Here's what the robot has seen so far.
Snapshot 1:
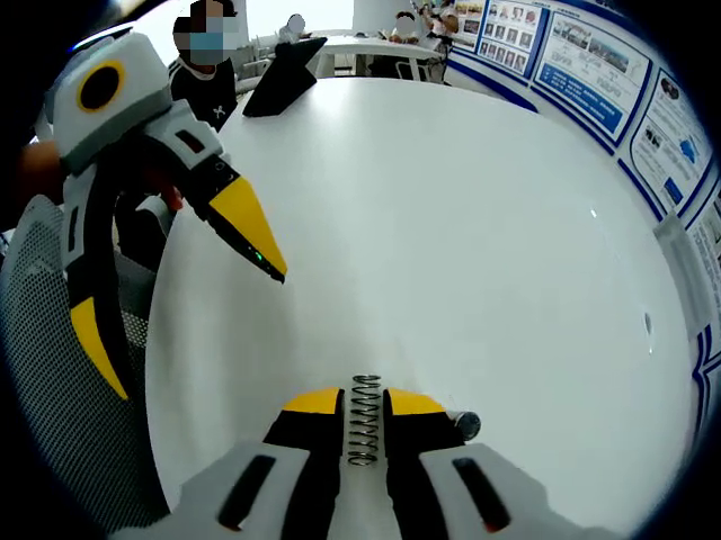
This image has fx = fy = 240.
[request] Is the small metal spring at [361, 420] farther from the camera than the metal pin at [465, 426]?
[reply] yes
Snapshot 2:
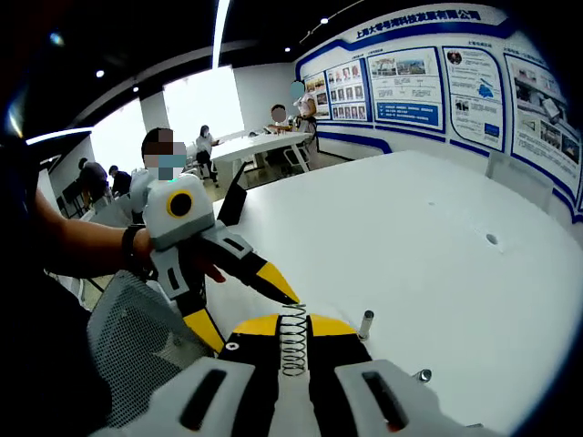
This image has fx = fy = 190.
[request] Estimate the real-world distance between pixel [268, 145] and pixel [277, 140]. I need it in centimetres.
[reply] 11.4 centimeters
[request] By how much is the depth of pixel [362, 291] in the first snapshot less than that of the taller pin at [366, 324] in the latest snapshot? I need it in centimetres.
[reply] 3.1 centimeters
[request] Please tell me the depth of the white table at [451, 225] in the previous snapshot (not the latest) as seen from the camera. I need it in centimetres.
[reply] 18.5 centimeters
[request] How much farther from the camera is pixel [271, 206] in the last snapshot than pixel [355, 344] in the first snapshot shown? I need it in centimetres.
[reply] 42.6 centimeters
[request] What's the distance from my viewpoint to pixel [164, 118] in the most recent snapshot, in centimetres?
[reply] 299.0 centimeters
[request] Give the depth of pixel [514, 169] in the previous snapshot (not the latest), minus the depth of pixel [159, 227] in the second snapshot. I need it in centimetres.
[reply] 10.3 centimeters
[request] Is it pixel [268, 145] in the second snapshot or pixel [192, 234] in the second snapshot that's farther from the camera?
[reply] pixel [268, 145] in the second snapshot
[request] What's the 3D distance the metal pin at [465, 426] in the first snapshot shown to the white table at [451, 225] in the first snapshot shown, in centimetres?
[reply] 15.6 centimeters
